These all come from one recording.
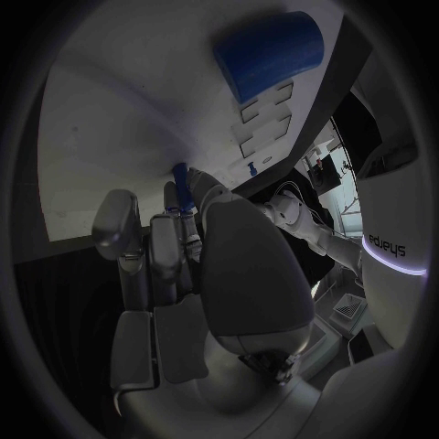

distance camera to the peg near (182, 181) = 119 mm
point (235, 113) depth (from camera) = 101 mm
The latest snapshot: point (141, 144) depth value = 70 mm
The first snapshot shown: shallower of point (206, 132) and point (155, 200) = point (206, 132)
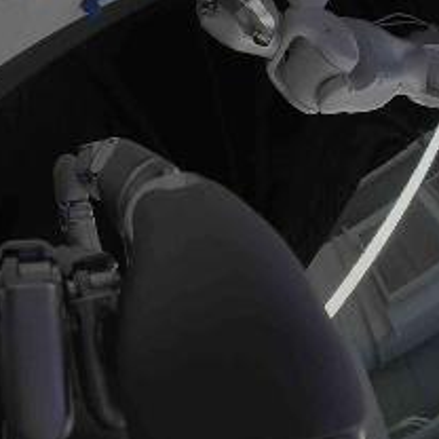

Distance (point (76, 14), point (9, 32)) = 132 mm
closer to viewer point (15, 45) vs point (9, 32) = point (9, 32)
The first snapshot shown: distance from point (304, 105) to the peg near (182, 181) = 185 mm
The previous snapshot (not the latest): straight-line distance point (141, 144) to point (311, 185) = 1936 mm
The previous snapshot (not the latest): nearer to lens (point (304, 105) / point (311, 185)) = point (304, 105)
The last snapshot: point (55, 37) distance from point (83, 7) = 64 mm
